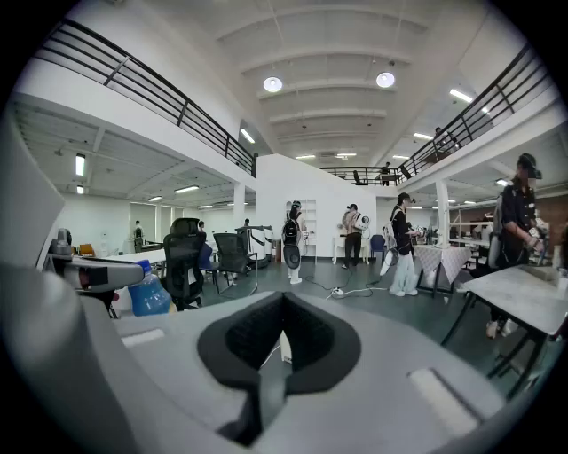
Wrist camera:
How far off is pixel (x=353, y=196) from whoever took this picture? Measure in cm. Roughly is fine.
392 centimetres

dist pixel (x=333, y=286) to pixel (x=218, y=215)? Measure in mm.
6963 millimetres

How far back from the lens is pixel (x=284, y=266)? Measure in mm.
3504 millimetres

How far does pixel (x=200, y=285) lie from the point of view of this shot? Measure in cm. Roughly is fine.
130 centimetres

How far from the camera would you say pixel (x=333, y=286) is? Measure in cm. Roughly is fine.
221 centimetres

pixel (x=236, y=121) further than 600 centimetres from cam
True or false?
false

